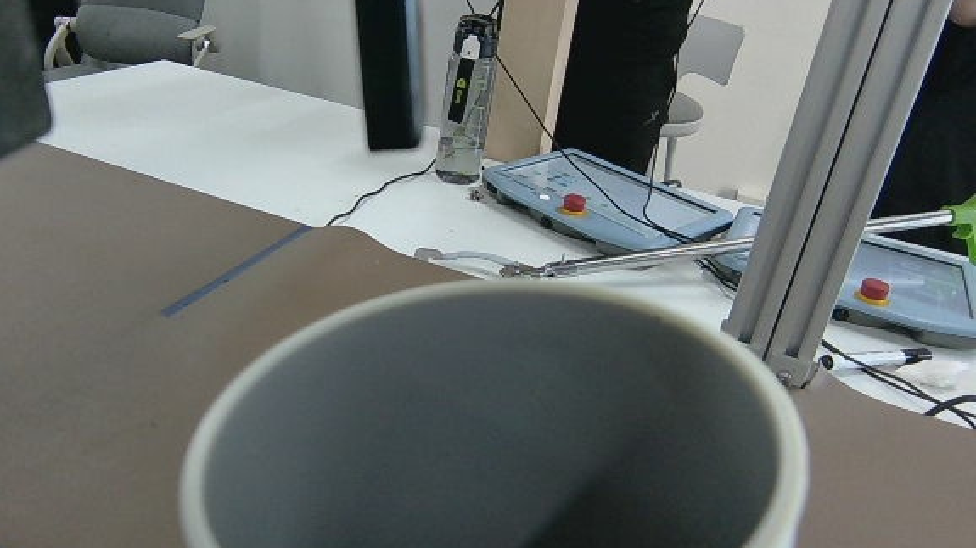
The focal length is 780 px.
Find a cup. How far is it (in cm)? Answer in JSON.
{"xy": [472, 469], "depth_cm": 15.7}
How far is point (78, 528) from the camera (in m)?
0.38
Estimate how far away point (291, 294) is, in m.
0.61
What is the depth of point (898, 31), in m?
0.46
